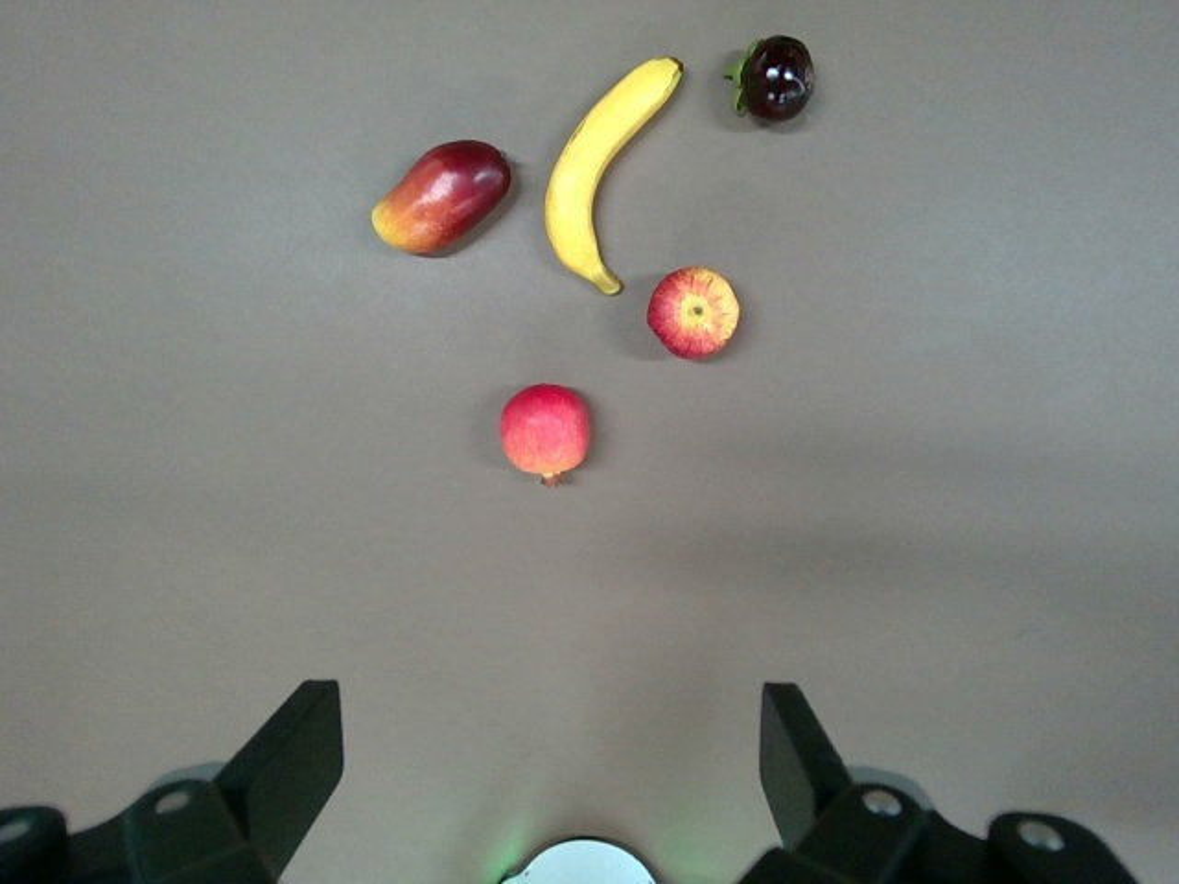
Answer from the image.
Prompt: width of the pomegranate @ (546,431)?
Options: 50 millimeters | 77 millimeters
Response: 77 millimeters

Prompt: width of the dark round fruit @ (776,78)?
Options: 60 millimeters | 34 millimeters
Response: 60 millimeters

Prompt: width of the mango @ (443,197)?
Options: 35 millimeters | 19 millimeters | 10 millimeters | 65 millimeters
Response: 65 millimeters

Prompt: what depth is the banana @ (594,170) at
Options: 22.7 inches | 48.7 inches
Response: 22.7 inches

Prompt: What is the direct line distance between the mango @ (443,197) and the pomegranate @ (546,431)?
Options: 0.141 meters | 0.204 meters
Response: 0.204 meters

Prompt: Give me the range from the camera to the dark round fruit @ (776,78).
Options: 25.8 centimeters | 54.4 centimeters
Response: 54.4 centimeters

